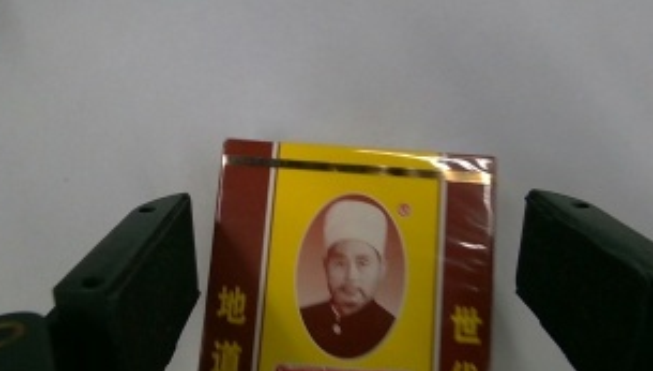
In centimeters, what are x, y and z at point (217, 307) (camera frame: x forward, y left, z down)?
(9.6, 2.3, 2.5)

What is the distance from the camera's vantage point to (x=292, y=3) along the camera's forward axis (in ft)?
0.43

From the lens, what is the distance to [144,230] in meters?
0.08

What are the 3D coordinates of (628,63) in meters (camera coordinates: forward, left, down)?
(0.126, -0.081, -0.033)

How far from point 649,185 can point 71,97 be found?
0.16 metres

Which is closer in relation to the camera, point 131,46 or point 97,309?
point 97,309

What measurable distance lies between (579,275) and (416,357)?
0.114ft

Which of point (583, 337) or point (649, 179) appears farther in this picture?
point (649, 179)

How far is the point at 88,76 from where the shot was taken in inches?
5.09

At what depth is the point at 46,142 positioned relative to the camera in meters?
0.13

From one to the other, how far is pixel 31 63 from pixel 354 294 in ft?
0.37

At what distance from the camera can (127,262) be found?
67 millimetres

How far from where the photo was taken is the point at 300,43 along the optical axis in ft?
0.42

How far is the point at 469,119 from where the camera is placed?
0.410 feet

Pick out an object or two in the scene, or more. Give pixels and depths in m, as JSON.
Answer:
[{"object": "flat yellow-and-red cardboard box", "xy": [352, 292], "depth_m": 0.096}]

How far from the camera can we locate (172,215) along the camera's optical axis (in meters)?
0.09

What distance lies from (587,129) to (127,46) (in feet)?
0.42
